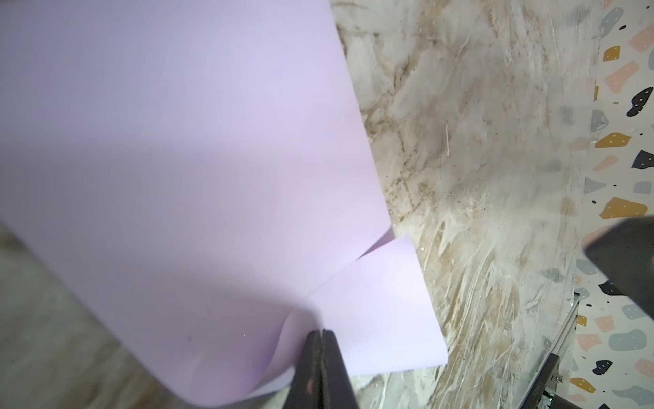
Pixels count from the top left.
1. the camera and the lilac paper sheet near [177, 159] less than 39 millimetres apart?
no
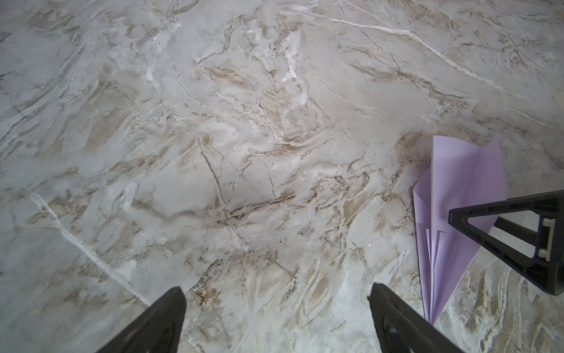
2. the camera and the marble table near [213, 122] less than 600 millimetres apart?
yes
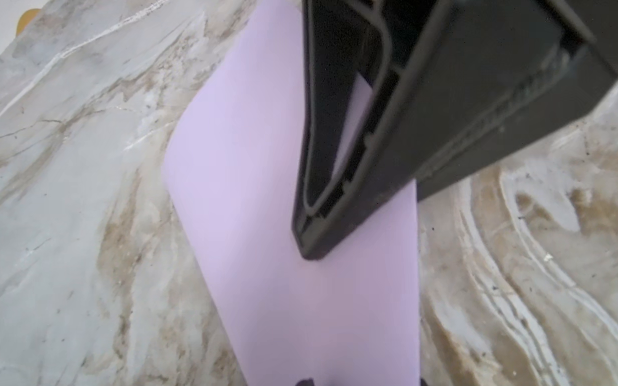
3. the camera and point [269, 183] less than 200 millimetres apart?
yes
